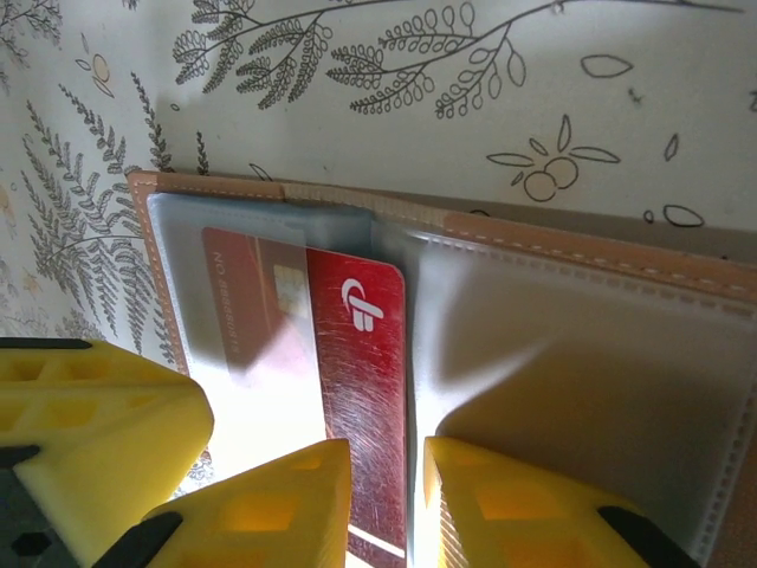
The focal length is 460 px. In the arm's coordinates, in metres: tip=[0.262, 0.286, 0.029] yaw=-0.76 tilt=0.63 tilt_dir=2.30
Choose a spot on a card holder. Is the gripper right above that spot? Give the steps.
Card holder: at (595, 360)
Spot straight below the gripper: (408, 437)
Error right in the picture ≈ 0.033 m
Error up in the picture ≈ 0.029 m
Picture right, in the arm's axes = (cos(yaw), sin(yaw)) = (cos(-0.76), sin(-0.76)) = (0.725, -0.689)
Picture up, in the arm's axes = (-sin(yaw), cos(yaw)) = (0.689, 0.725)
Move = error right * picture right + error up * picture up = 0.033 * (0.725, -0.689) + 0.029 * (0.689, 0.725) = (0.044, -0.002) m
Target = tip + move = (0.262, 0.286) + (0.044, -0.002) = (0.306, 0.284) m
Distance to move = sqrt(0.044^2 + (-0.002)^2) = 0.044 m
Lined up (within 0.02 m)? 0.044 >= 0.02, so no
